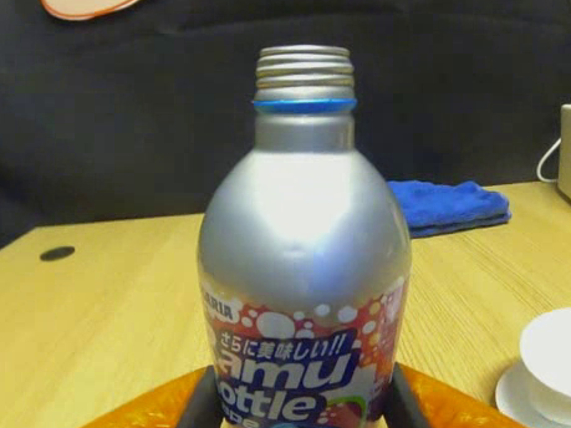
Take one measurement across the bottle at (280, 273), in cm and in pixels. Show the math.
Physical size ~ 5.0 cm
Edge pixels: (199, 273), (407, 273)
Size in pixels = 407 - 199 = 208 px
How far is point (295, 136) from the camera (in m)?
0.089
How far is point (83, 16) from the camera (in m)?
0.459
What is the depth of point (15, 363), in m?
0.231
